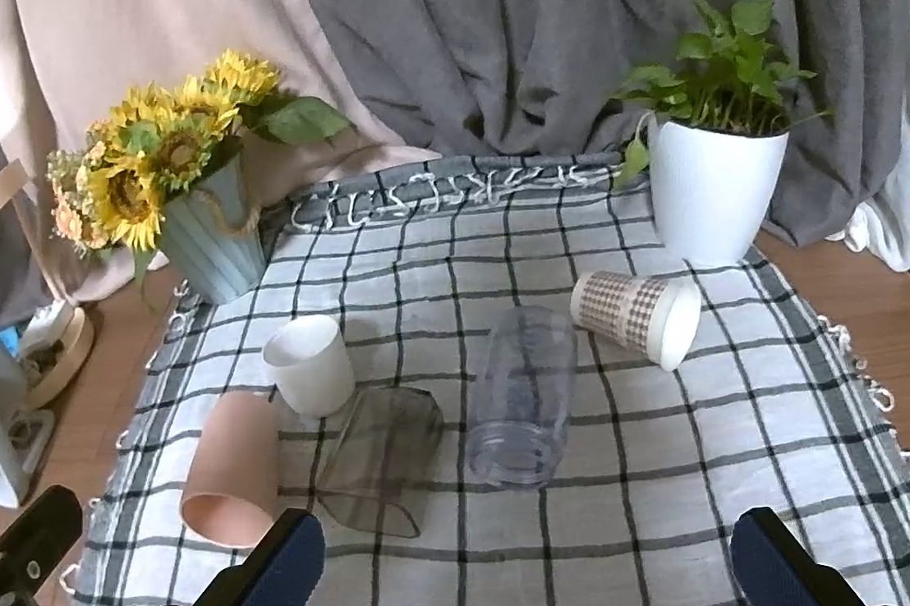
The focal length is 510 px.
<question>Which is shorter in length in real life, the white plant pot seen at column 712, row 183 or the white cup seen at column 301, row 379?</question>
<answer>the white cup</answer>
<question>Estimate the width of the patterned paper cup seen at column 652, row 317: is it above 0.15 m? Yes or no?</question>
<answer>no</answer>
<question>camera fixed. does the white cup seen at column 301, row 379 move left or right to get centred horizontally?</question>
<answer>right</answer>
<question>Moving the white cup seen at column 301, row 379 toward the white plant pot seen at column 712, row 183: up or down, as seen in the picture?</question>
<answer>up</answer>
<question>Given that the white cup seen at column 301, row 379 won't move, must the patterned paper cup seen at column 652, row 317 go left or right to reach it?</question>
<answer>left</answer>
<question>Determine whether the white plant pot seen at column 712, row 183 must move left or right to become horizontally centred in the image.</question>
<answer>left</answer>
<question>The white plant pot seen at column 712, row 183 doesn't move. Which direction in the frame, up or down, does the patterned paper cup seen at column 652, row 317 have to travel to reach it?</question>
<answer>up</answer>
